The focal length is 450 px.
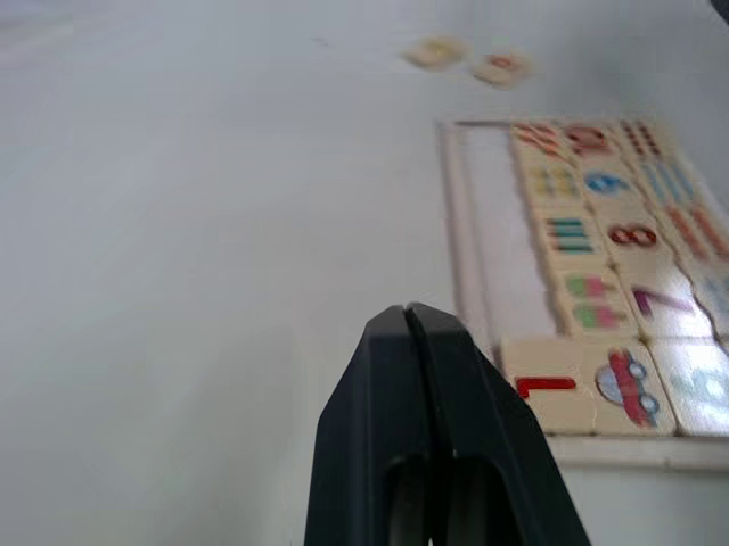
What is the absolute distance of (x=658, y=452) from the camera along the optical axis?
0.483ft

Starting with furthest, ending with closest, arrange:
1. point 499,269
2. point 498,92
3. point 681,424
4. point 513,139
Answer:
point 498,92
point 513,139
point 499,269
point 681,424

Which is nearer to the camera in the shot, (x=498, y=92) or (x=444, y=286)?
(x=444, y=286)

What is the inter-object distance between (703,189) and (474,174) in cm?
12.0

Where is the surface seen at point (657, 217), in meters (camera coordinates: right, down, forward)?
(0.143, -0.026, 0.218)

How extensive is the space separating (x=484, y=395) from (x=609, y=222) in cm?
18.5

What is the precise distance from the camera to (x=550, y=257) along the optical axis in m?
0.202

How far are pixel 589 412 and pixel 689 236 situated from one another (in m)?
0.114

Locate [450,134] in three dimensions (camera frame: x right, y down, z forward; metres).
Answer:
(0.051, -0.081, 0.268)

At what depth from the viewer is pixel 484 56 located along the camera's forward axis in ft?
1.090

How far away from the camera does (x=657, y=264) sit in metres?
0.198

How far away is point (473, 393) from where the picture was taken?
6.6cm

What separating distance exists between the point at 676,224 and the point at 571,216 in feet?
0.164

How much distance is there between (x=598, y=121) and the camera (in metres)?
0.275

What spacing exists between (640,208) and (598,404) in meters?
0.116

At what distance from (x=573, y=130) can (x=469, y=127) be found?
0.203 ft

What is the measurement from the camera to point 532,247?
0.207 metres

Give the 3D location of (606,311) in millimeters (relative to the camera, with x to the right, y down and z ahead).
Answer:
(98, 17, 183)

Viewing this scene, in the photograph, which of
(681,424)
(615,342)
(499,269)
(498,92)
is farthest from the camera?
(498,92)

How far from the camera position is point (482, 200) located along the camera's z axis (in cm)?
22.9

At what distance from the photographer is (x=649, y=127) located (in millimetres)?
270

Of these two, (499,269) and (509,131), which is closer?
(499,269)

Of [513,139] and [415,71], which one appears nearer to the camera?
[513,139]
